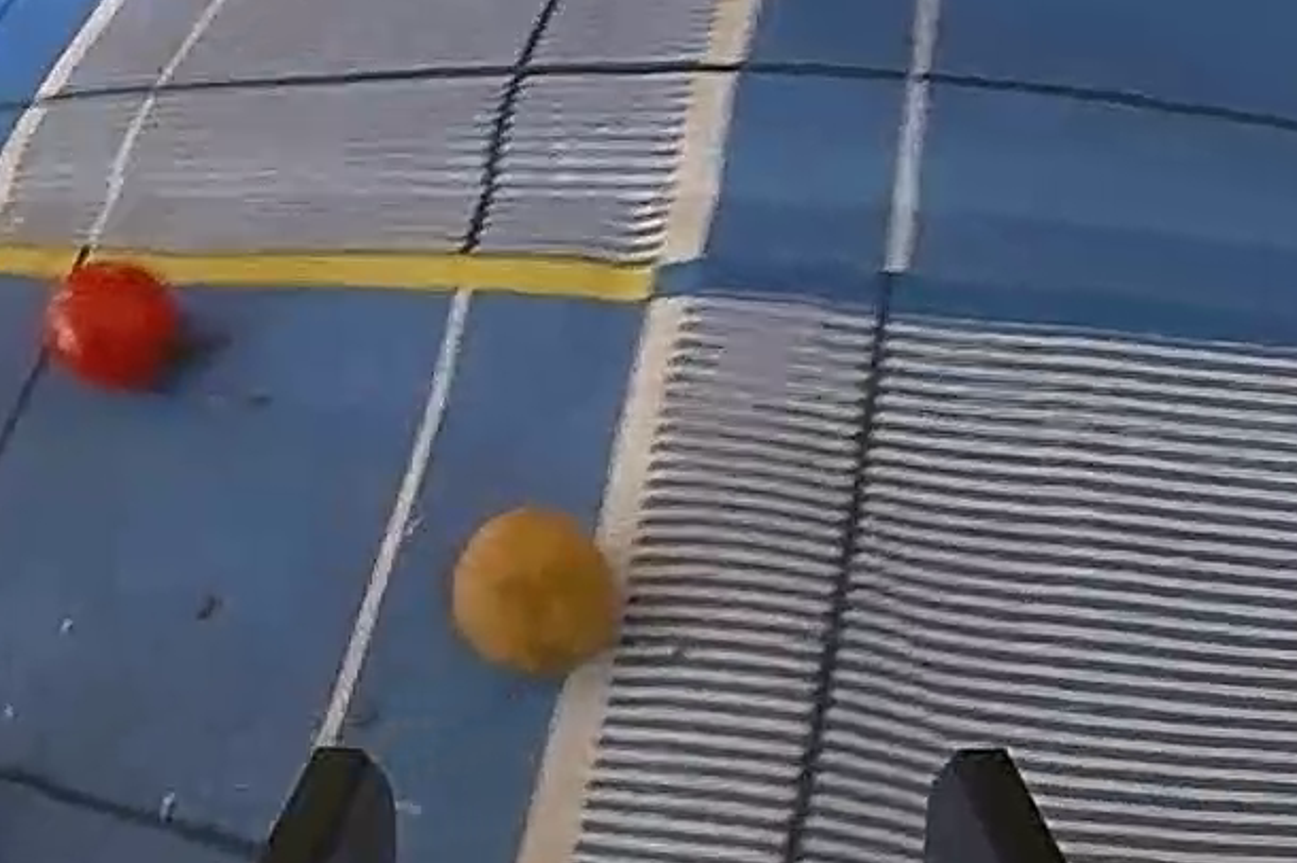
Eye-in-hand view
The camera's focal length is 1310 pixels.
- For a 10 mm opening, is the small round yellow-brown fruit at (526, 589) narrow enough?
- no
- Which is closer to where the photo was taken from, the small red tomato-like fruit at (111, 319) or the small round yellow-brown fruit at (526, 589)?
- the small round yellow-brown fruit
- How far does the small round yellow-brown fruit at (526, 589) sit from the small red tomato-like fruit at (111, 319)?
- 105 mm
